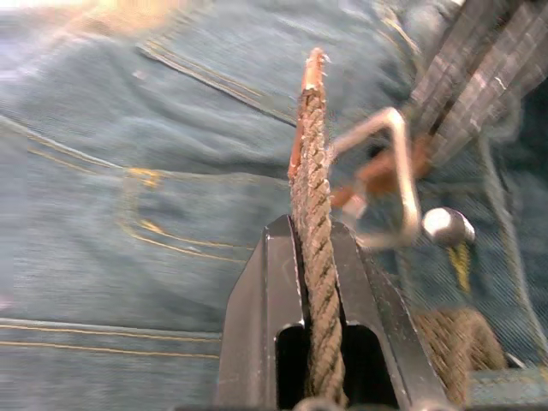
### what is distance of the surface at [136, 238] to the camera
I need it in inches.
6.0 in

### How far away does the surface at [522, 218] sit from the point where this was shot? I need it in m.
0.146 m

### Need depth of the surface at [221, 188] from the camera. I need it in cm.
16.5 cm

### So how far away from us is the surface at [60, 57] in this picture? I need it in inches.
8.1 in

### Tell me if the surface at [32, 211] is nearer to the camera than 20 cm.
yes

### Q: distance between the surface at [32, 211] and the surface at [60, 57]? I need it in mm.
106 mm

